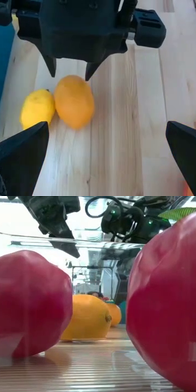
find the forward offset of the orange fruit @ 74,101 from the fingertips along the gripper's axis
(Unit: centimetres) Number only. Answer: 12.5
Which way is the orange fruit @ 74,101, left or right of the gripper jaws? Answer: left
